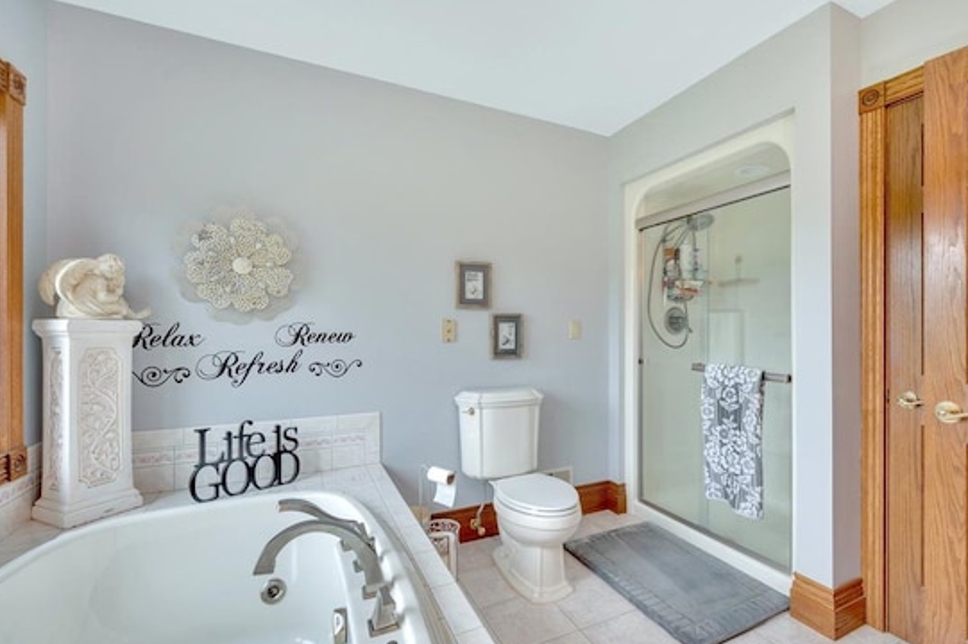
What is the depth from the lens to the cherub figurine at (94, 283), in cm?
155.6
